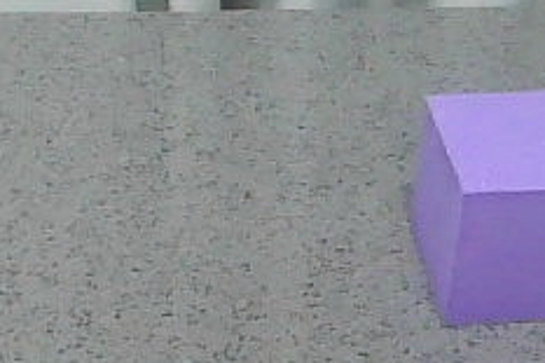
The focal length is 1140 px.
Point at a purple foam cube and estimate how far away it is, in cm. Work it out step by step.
Location: (529, 183)
Edge pixels: (523, 93), (534, 320)
Apparent span = √((534 - 523)² + (320 - 93)²) = 227 px
Actual span ≈ 8.2 cm
Distance = focal length × actual span / apparent span = 1140 × 8.2 / 227 = 41.2 cm
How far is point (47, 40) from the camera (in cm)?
56.7
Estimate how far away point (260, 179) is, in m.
0.48
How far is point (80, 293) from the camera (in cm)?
42.1
